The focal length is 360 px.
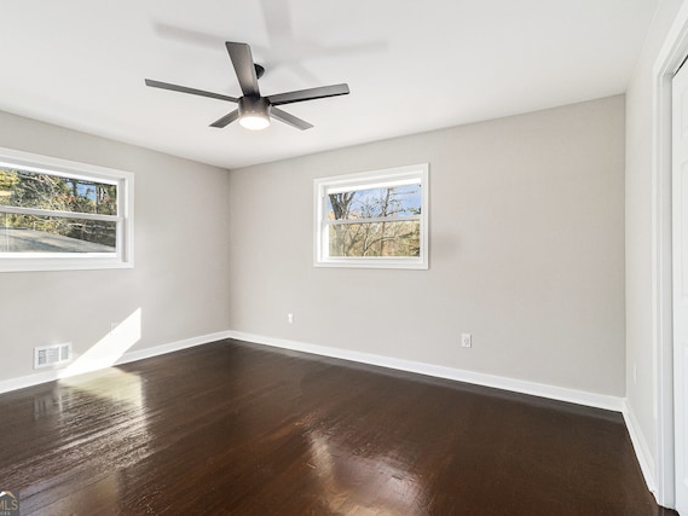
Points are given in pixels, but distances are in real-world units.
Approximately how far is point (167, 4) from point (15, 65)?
1.45m

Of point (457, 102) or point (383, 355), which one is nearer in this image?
point (457, 102)

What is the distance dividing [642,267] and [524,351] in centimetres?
134

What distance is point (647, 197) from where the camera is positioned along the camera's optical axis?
7.01 ft

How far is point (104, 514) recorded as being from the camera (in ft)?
5.47

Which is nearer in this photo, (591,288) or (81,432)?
(81,432)

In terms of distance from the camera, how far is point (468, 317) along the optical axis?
11.8ft

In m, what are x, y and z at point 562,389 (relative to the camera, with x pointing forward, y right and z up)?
(3.19, 1.86, -1.13)

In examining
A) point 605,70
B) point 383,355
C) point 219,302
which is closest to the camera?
point 605,70

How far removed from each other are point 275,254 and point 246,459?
3.06 m

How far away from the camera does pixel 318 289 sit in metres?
4.55

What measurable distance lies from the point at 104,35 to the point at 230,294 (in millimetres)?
3769

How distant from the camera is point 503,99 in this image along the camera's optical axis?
306 centimetres

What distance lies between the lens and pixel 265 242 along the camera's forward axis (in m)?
5.02

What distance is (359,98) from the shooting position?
3004 mm

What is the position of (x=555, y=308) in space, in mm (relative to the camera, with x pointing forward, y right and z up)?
(3214, 1818, -439)

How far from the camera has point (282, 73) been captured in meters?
2.57

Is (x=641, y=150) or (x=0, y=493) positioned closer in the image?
(x=0, y=493)

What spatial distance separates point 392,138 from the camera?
404 centimetres

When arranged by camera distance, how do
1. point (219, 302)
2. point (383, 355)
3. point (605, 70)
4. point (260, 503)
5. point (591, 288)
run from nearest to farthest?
1. point (260, 503)
2. point (605, 70)
3. point (591, 288)
4. point (383, 355)
5. point (219, 302)

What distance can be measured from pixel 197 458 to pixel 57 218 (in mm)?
3005

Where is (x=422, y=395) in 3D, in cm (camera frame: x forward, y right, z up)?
(324, 69, -122)

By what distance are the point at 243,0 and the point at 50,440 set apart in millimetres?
2939
